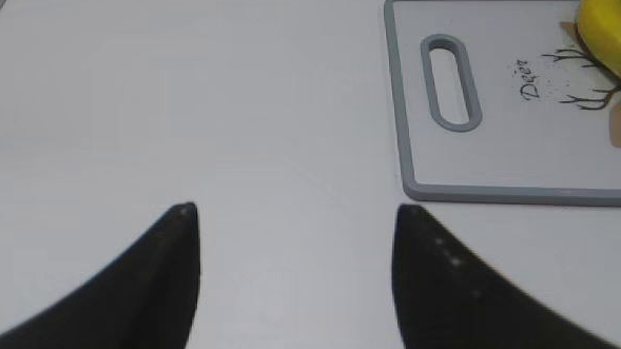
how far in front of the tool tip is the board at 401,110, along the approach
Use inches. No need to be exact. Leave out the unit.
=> 12
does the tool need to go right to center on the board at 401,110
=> yep
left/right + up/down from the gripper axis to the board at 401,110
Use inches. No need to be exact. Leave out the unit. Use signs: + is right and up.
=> 4, -3
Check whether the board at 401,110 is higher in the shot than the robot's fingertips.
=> yep
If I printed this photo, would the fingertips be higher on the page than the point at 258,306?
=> yep
